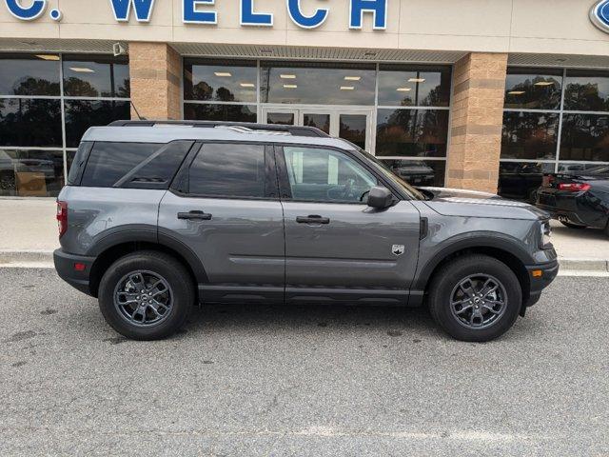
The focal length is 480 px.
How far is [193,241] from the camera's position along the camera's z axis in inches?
165

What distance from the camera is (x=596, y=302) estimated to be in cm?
562

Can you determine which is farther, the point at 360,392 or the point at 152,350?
the point at 152,350

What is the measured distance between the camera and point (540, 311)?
5.26 meters

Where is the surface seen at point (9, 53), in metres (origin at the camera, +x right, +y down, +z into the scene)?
(-7.73, -4.57, 12.55)

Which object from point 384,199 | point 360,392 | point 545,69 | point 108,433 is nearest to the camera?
point 108,433

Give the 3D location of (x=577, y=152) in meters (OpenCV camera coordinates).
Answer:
(7.56, -2.10, 13.30)

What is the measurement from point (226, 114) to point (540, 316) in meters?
10.0

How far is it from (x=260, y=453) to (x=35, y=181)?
42.0 feet

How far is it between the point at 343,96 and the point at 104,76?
635 centimetres

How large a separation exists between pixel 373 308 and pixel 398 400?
191 cm

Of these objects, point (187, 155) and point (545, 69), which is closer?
point (187, 155)

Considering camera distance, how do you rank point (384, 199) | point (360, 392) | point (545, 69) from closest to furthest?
1. point (360, 392)
2. point (384, 199)
3. point (545, 69)

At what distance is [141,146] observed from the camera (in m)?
4.35

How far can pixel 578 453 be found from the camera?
276cm

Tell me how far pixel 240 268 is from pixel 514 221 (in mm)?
2458

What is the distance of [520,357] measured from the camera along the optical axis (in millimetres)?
4078

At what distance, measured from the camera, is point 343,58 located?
12359 millimetres

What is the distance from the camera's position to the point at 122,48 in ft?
36.5

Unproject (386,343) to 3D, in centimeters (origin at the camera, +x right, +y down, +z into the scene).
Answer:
(75, 104, 435)

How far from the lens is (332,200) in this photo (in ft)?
14.0

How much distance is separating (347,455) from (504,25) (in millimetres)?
11053

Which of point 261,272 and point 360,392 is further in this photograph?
point 261,272
